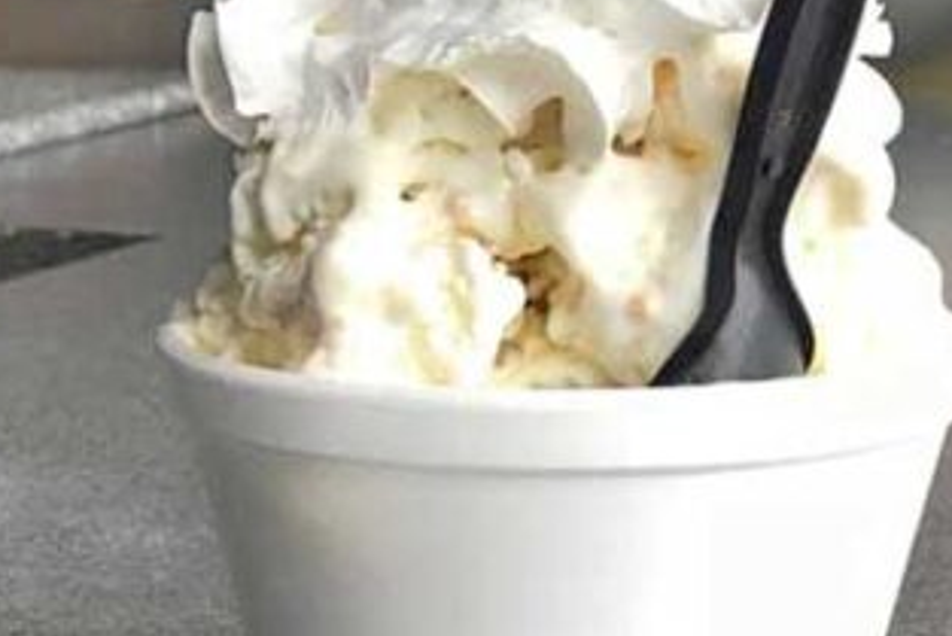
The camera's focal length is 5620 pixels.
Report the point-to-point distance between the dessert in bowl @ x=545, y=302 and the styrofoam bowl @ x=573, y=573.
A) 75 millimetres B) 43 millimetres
B
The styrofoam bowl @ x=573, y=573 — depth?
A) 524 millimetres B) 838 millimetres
B
